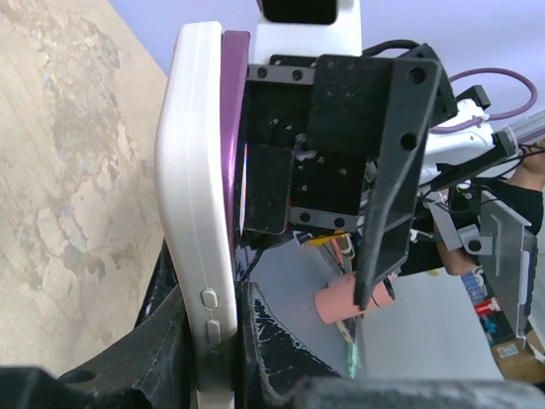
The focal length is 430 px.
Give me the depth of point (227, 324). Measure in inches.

3.9

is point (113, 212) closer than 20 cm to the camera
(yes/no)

no

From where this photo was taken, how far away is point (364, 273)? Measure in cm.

16.5

